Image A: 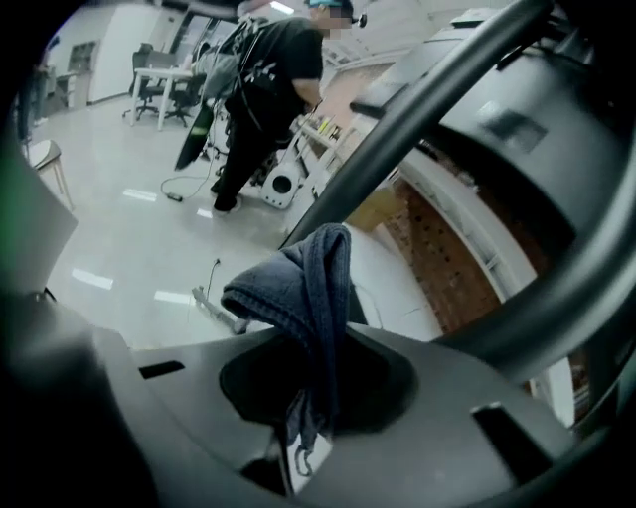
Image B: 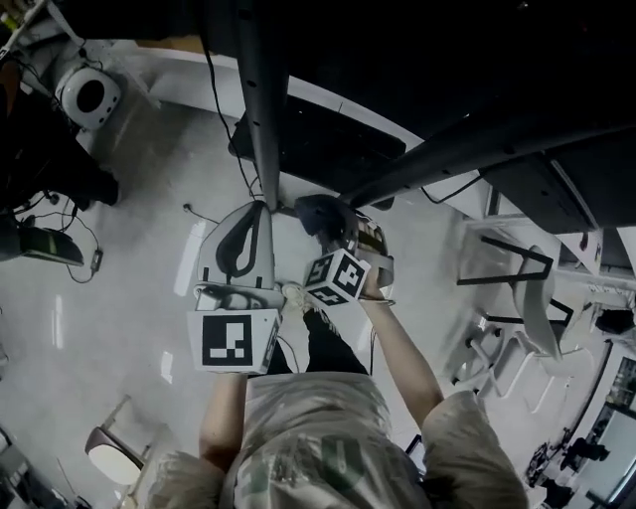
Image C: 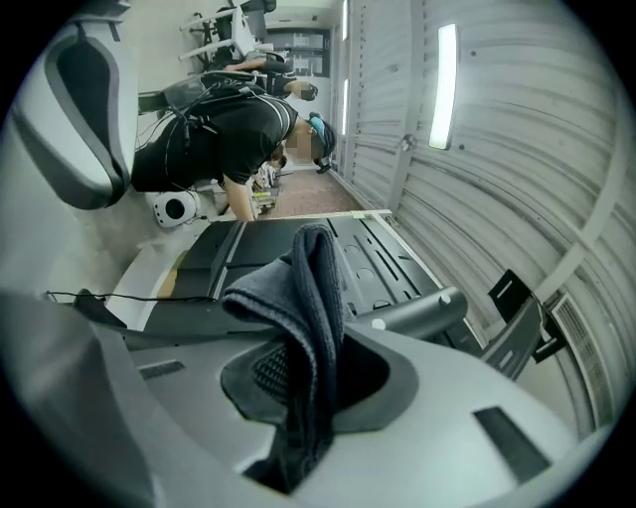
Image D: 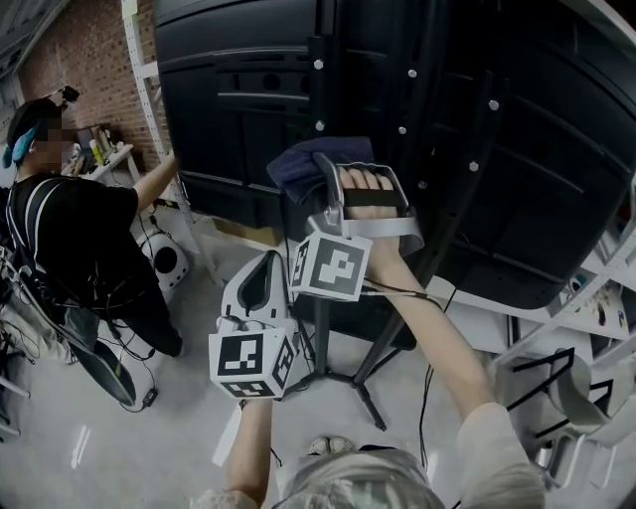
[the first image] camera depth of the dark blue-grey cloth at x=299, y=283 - 0.090 metres
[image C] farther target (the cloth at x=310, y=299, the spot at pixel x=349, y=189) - the spot at pixel x=349, y=189
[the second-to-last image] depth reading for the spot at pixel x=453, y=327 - 0.133 metres
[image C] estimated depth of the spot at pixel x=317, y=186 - 3.433 metres
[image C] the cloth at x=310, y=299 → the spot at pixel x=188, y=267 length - 0.372 metres
